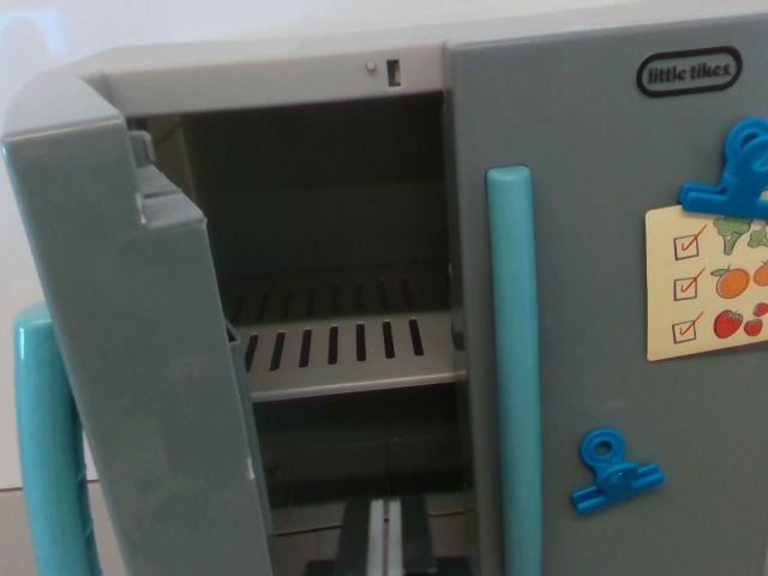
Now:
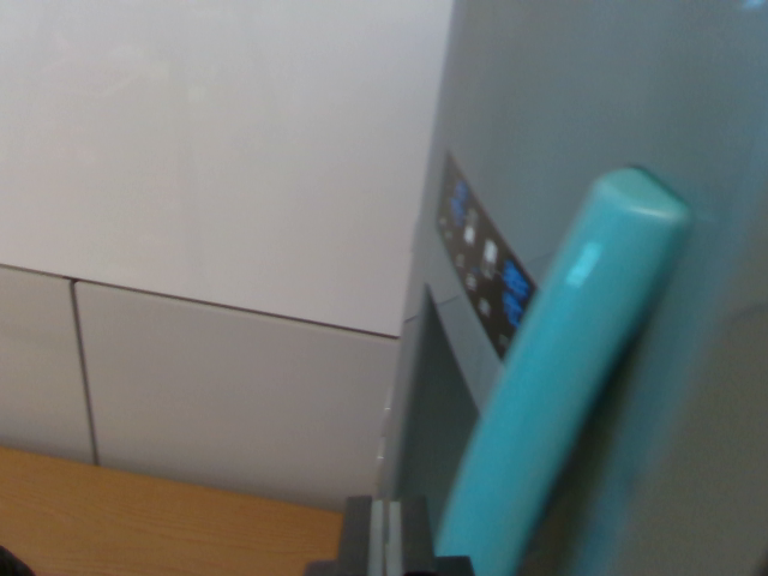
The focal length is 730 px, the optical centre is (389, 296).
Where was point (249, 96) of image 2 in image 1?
[4, 295]
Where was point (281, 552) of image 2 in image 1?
out of view
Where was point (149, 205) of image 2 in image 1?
out of view
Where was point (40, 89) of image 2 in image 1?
out of view
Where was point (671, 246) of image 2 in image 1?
[52, 339]
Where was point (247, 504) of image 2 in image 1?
out of view
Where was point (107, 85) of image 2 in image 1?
out of view
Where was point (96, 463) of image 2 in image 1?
out of view
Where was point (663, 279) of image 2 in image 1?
[60, 359]
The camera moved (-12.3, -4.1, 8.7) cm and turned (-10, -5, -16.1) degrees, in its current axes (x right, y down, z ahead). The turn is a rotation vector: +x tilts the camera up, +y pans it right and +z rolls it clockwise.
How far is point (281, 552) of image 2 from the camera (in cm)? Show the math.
Same point in image 1: out of view, so can't triangulate
Depth ~ 58.0 cm
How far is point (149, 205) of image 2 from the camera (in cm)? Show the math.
Same point in image 1: out of view, so can't triangulate
Depth ~ 51.1 cm
